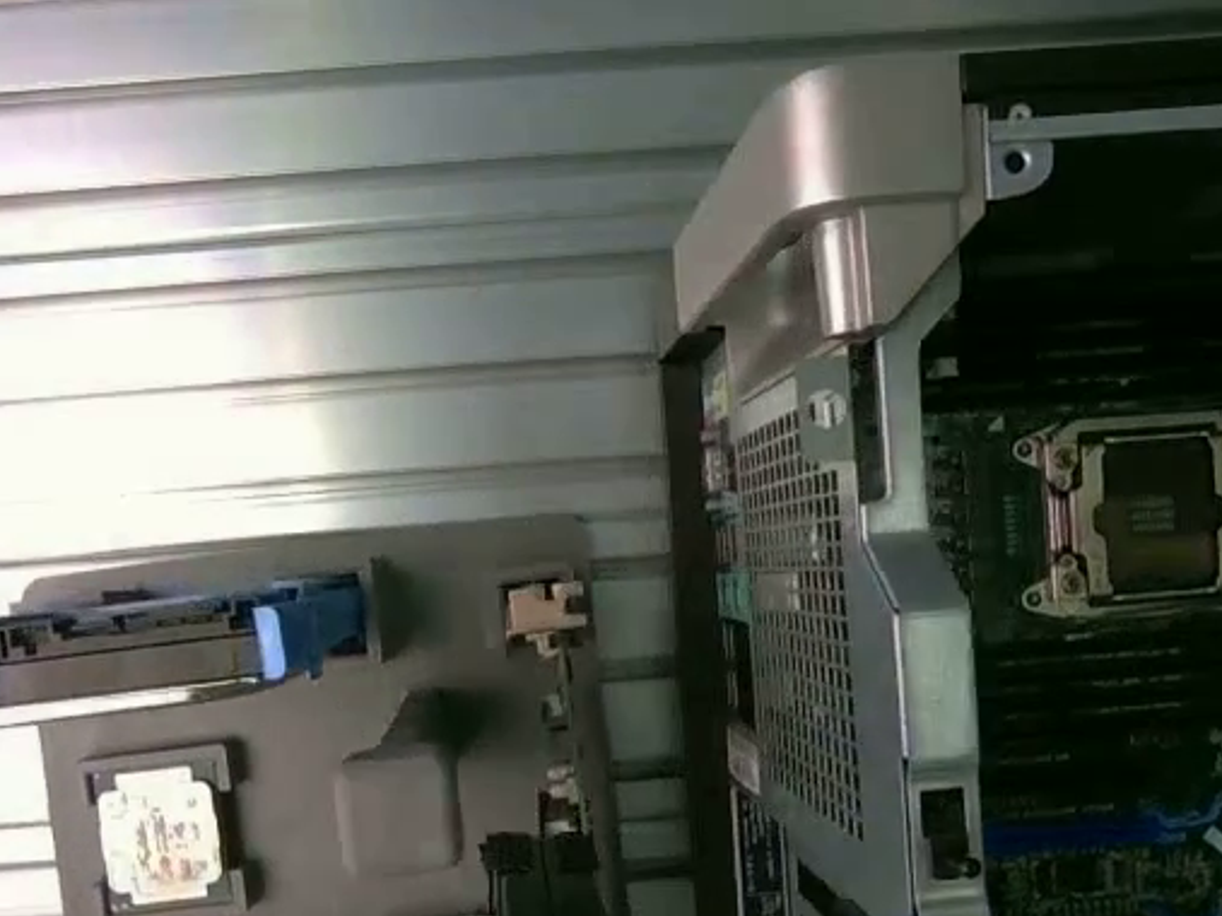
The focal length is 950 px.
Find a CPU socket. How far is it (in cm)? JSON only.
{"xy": [1153, 497], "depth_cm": 35.3}
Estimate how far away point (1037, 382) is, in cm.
35.4
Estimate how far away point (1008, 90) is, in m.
0.20
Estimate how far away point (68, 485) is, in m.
0.37
